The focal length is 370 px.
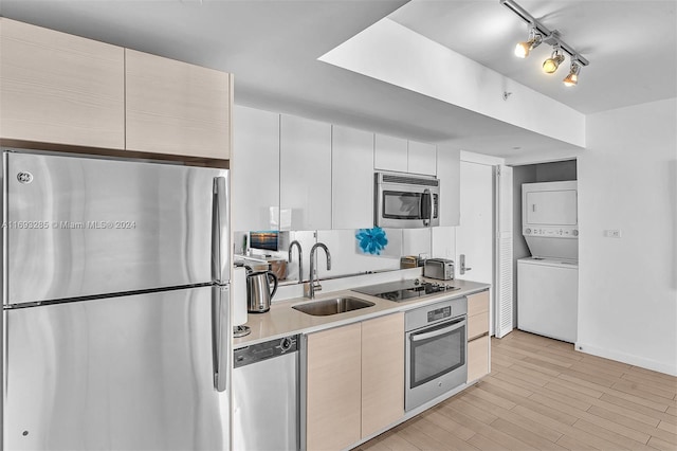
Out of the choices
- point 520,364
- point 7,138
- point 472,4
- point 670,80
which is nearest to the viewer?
point 7,138

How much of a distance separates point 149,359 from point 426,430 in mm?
2004

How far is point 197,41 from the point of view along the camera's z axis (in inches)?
63.7

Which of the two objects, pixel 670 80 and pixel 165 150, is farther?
pixel 670 80

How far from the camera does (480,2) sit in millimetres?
1854

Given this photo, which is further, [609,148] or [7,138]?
[609,148]

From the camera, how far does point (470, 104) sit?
8.25 ft

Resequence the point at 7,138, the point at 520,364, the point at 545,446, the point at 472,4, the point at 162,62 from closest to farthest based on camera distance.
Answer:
the point at 7,138, the point at 162,62, the point at 472,4, the point at 545,446, the point at 520,364

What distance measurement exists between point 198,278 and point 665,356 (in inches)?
169

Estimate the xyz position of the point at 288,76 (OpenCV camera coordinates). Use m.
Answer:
(-0.27, -0.79, 1.98)

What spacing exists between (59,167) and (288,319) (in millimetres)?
1397

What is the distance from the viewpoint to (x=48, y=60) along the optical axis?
49.9 inches

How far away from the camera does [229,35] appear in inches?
61.6

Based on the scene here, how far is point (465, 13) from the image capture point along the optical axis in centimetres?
195

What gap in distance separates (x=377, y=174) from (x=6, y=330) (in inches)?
90.3

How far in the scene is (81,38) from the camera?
4.34 ft

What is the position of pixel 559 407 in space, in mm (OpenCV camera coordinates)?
(1744, 1434, 2945)

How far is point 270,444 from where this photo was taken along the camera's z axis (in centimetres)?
198

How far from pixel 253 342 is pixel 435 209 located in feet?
6.89

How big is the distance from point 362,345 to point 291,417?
0.59 m

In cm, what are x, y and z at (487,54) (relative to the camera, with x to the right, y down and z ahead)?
(97, -112, 244)

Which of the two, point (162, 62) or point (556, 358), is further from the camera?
point (556, 358)

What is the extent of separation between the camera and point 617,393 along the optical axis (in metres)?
3.18
